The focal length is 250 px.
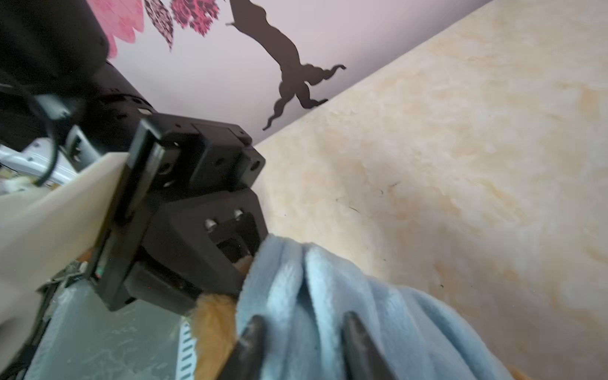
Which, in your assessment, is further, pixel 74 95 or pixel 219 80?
pixel 219 80

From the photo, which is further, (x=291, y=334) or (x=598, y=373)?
(x=598, y=373)

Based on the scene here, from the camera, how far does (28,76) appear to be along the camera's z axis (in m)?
0.11

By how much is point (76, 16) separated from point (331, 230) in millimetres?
330

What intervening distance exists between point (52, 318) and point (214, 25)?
67.8cm

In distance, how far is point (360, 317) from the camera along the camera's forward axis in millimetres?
97

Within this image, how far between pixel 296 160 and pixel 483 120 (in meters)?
0.32

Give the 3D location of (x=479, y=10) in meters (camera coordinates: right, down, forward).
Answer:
(0.375, -0.360, 0.526)

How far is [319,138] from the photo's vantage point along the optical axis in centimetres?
51.4

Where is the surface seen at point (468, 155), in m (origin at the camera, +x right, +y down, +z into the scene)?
(0.230, -0.046, 0.351)

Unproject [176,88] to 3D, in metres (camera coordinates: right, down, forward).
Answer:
(-0.284, -0.211, 0.552)

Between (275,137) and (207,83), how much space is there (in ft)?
0.61

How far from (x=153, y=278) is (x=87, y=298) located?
23.65 inches

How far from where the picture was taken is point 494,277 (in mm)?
262

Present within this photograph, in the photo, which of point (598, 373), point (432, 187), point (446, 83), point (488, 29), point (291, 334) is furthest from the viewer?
point (488, 29)

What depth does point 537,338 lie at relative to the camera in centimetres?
22.5

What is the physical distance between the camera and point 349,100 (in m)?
0.55

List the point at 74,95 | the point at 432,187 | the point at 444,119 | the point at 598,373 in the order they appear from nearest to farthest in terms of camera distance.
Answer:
the point at 74,95 → the point at 598,373 → the point at 432,187 → the point at 444,119

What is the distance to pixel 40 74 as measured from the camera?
11.4cm

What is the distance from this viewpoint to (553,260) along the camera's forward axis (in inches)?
9.82

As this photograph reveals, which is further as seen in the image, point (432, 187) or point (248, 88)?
point (248, 88)

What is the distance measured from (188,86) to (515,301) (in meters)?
0.64

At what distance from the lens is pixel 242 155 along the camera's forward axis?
145mm
